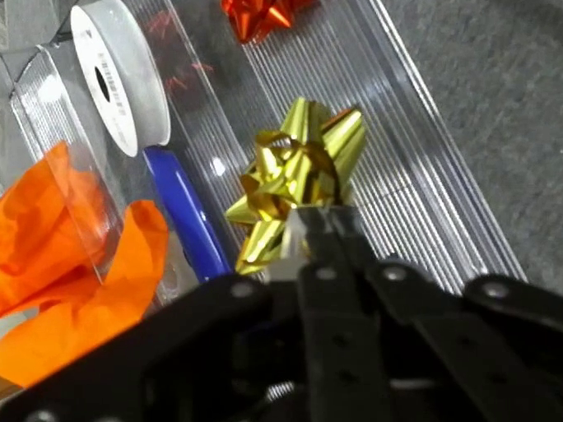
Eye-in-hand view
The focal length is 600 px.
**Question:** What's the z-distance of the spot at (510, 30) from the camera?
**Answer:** 9.3 inches

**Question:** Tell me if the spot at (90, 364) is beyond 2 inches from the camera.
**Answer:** yes

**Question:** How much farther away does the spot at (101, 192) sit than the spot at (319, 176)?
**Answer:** 6.7 inches

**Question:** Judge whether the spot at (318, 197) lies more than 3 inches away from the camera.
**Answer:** yes

